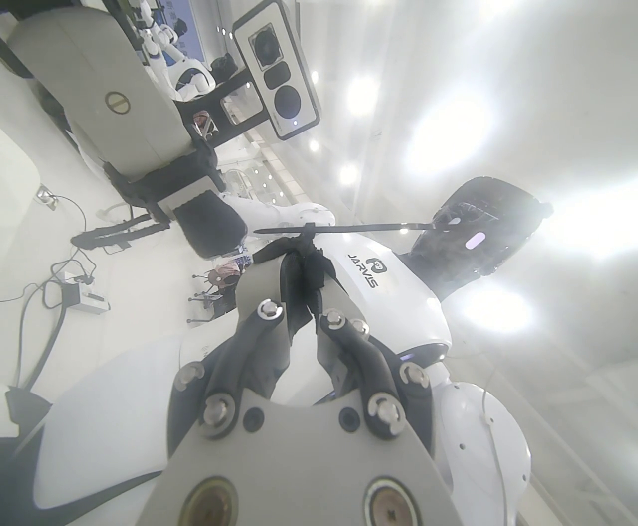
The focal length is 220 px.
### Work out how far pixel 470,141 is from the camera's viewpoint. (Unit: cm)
Approximately 298.8 centimetres

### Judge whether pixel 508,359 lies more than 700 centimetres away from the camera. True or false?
False

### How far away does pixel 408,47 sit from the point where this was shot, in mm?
Approximately 3230 millimetres

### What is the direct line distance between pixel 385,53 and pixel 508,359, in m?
Approximately 5.203 metres

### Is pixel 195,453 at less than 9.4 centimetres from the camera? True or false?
True

